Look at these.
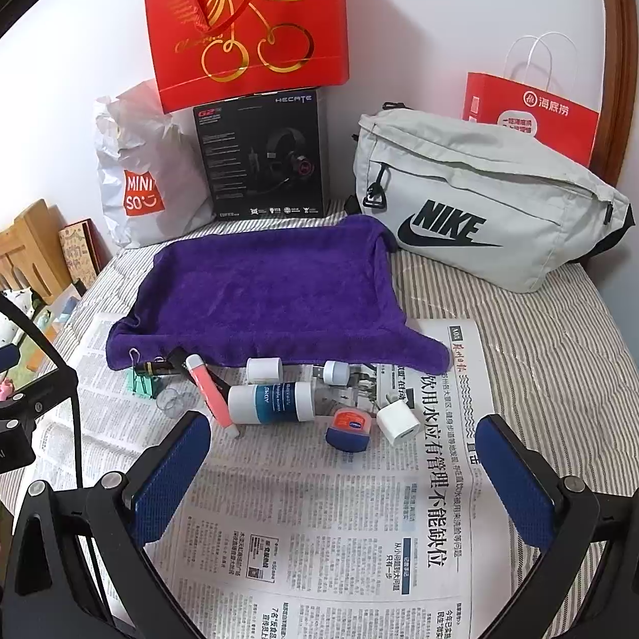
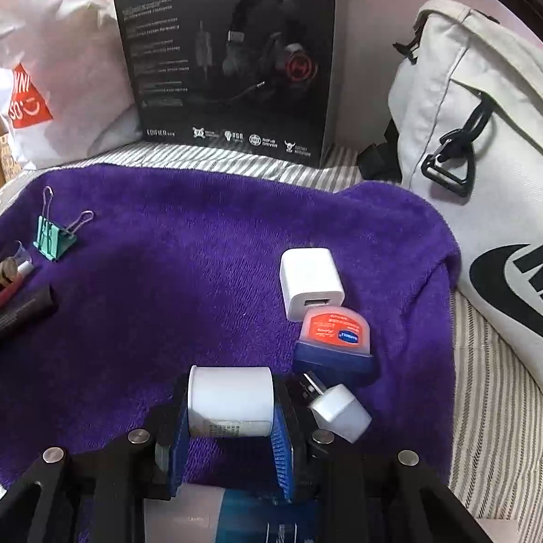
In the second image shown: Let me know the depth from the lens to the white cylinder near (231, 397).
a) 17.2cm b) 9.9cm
b
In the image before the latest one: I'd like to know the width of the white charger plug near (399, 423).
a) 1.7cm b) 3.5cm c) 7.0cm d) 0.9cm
b
